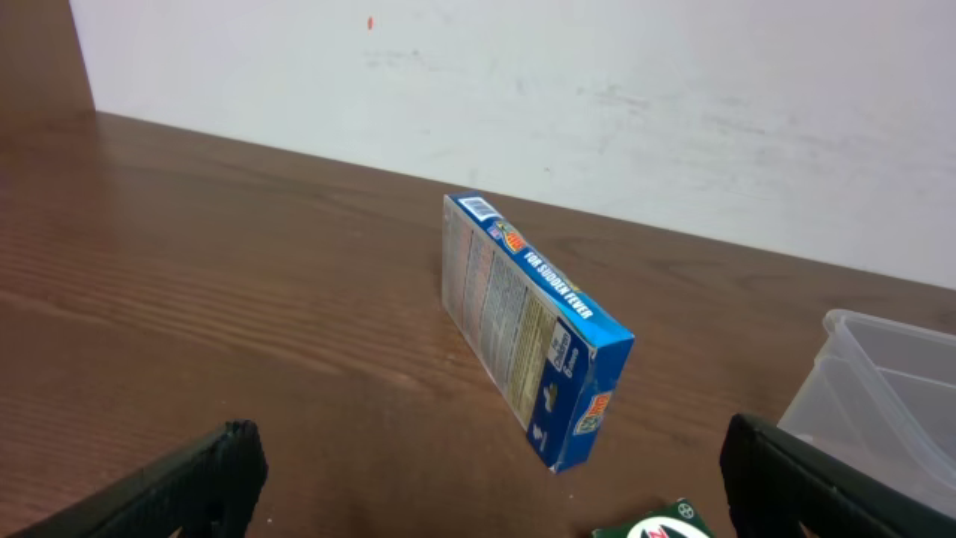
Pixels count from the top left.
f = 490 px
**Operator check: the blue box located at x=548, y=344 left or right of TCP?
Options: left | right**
right

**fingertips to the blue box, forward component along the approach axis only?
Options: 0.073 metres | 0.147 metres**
0.147 metres

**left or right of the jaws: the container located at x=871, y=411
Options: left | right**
right

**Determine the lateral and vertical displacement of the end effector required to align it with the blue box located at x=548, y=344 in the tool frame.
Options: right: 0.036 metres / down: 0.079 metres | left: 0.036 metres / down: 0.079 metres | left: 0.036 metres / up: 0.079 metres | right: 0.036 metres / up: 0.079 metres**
right: 0.036 metres / down: 0.079 metres

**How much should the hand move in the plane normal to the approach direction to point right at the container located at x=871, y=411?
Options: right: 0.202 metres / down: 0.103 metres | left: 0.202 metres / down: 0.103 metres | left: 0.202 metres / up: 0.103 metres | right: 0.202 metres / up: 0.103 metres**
right: 0.202 metres / down: 0.103 metres

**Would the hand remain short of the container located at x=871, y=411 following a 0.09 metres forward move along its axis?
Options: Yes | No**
Yes

